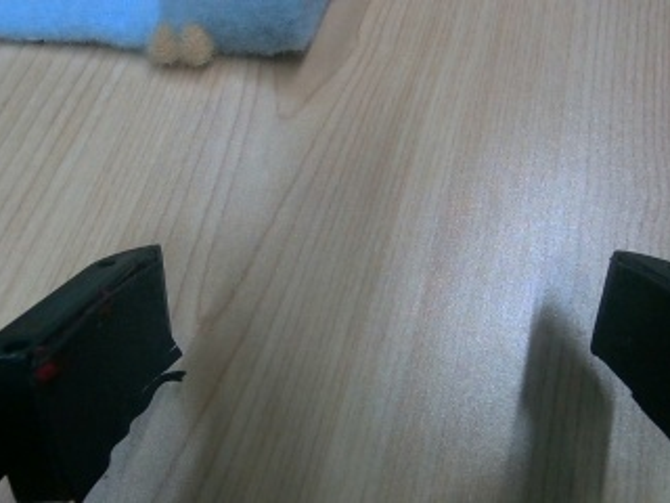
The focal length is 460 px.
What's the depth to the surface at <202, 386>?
99 mm

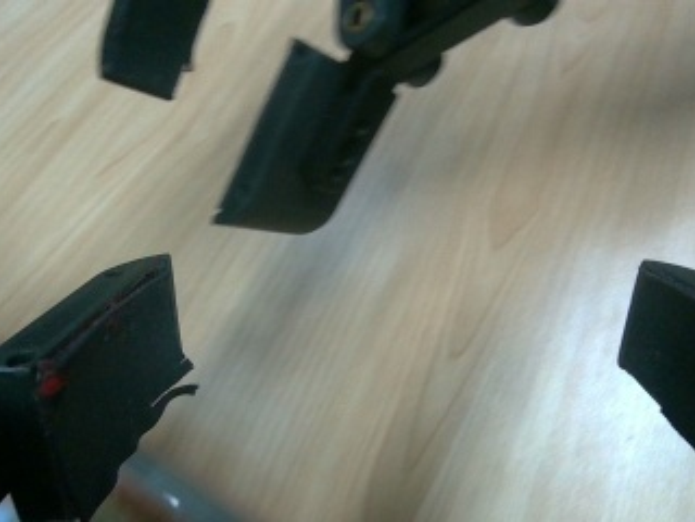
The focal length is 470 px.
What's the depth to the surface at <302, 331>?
220 mm

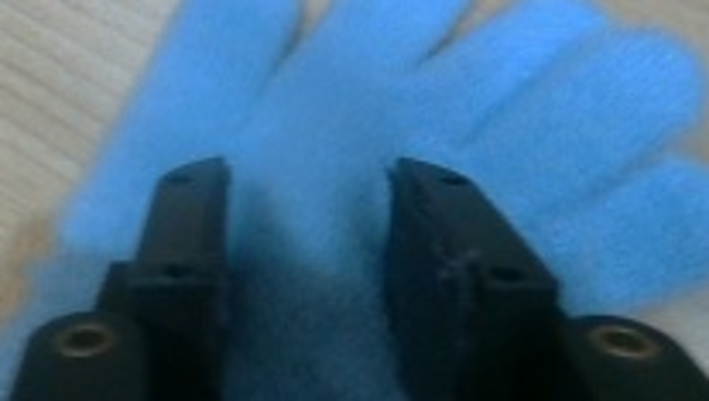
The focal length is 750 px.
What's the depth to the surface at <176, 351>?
72 mm

